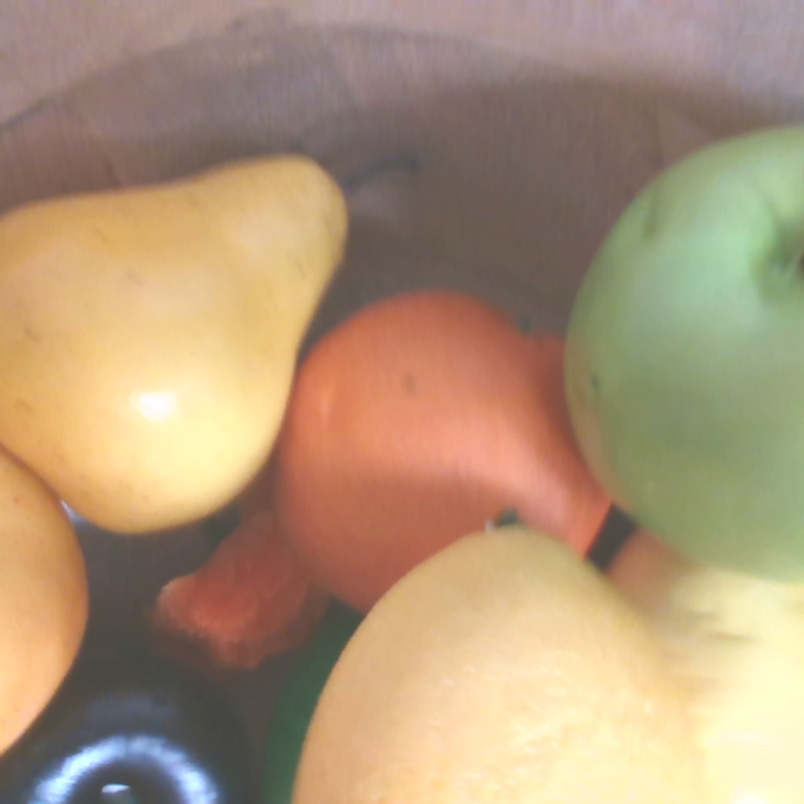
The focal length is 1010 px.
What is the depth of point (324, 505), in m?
0.211
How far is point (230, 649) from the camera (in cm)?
23.6
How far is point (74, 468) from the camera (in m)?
0.191
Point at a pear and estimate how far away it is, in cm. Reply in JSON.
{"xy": [141, 334], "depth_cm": 19.0}
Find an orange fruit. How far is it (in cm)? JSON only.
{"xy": [424, 436], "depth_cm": 20.3}
